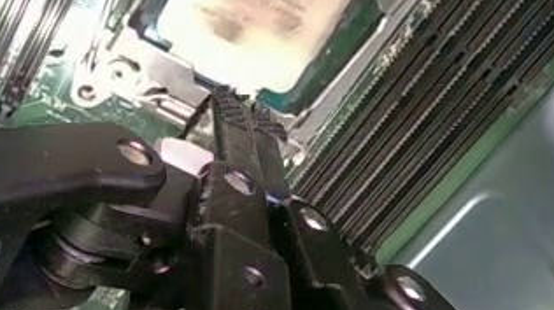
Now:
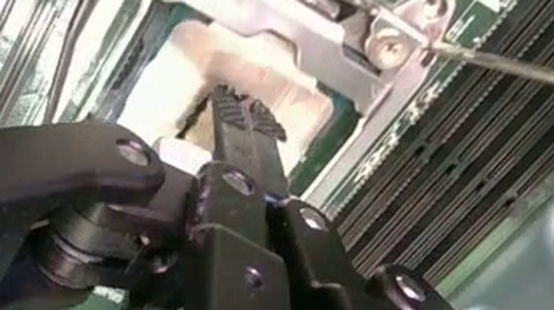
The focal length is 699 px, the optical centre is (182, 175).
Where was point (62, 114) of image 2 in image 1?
[115, 7]
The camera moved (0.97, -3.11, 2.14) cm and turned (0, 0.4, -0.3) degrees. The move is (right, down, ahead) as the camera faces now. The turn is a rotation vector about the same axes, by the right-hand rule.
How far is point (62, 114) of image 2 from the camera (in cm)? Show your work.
Same point in image 1: (115, 7)
Lens distortion: small
Corrected for the turn = (115, 7) rotated by (0, -0.4, 0.3) degrees = (111, 7)
Disparity in y = 7 - 114 = -107 px
Pixels from centre = 7 - 175 = -168 px
Depth = (focal length * move down - pixels from centre * move ahead) / disparity = (699 * (-3.11) - (-168) * 2.14) / (-107) = (-2173.89 - (-359.52)) / (-107) = -1814.37 / (-107) = 17.0 cm
